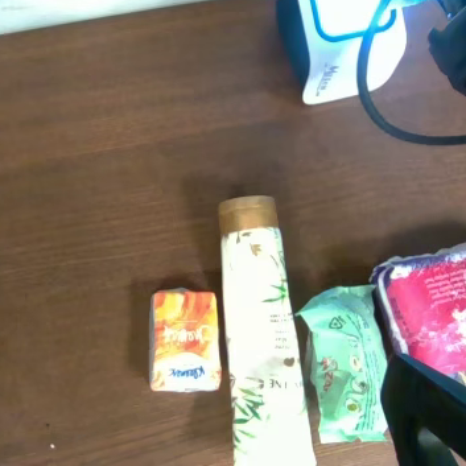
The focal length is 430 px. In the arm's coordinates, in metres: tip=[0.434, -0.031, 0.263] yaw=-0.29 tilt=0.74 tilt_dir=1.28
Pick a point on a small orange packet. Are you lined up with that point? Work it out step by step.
Small orange packet: at (186, 367)
Where the gripper would land if lowered straight down: (173, 364)
Offset right in the image ≈ 0.010 m
Offset up in the image ≈ -0.003 m
Image right, in the arm's axes = (cos(yaw), sin(yaw)) = (cos(-0.29), sin(-0.29)) = (0.958, -0.286)
Image up, in the arm's axes = (-sin(yaw), cos(yaw)) = (0.286, 0.958)
Move = offset right × image right + offset up × image up = 0.010 × (0.958, -0.286) + (-0.003) × (0.286, 0.958) = (0.009, -0.006) m
Target = tip + move = (0.434, -0.031) + (0.009, -0.006) = (0.443, -0.037) m
Distance to move = √(0.009² + (-0.006)²) = 0.011 m
Lined up (within 0.02 m)? 0.011 < 0.02, so yes
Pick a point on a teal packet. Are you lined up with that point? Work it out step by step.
Teal packet: at (347, 359)
Where the gripper would land if lowered straight down: (173, 364)
Offset right in the image ≈ 0.129 m
Offset up in the image ≈ 0.003 m
Image right, in the arm's axes = (cos(yaw), sin(yaw)) = (cos(-0.29), sin(-0.29)) = (0.958, -0.286)
Image up, in the arm's axes = (-sin(yaw), cos(yaw)) = (0.286, 0.958)
Move = offset right × image right + offset up × image up = 0.129 × (0.958, -0.286) + 0.003 × (0.286, 0.958) = (0.124, -0.034) m
Target = tip + move = (0.434, -0.031) + (0.124, -0.034) = (0.558, -0.065) m
Distance to move = √(0.124² + (-0.034)²) = 0.129 m
Lined up (within 0.02 m)? 0.129 ≥ 0.02, so no
